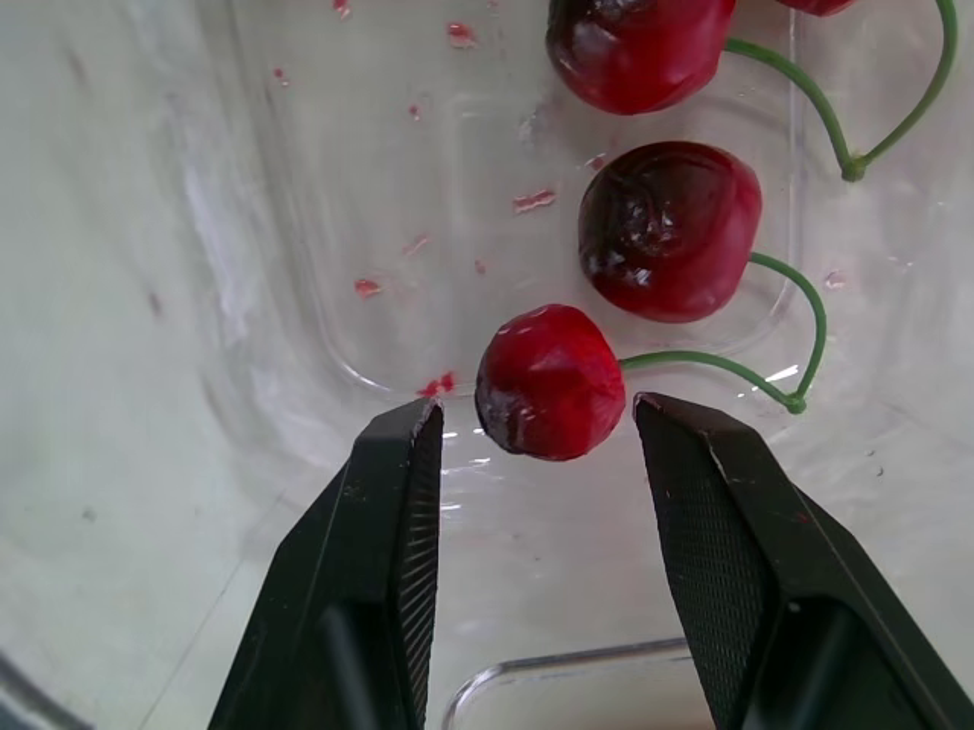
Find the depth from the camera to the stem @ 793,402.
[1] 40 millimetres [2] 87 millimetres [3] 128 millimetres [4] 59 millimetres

3

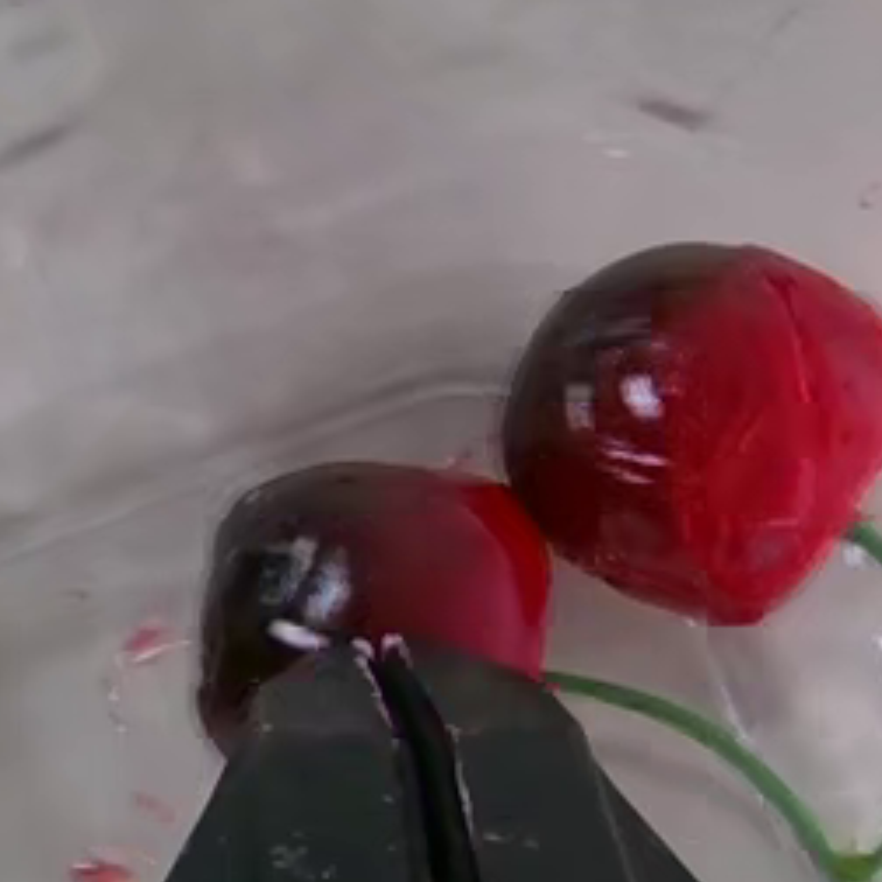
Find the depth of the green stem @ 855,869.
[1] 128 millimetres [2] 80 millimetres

1

